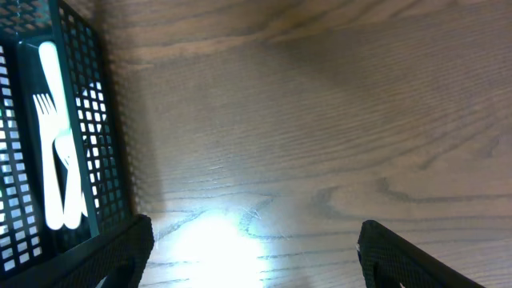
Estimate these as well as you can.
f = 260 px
Project the fingertip-to-black basket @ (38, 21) vector onto the approach axis: how long is it, in centimeters?
24.5

Move the jaws to point at the black basket: how far each way, in centimeters?
24.3 to the left, then 7.6 up

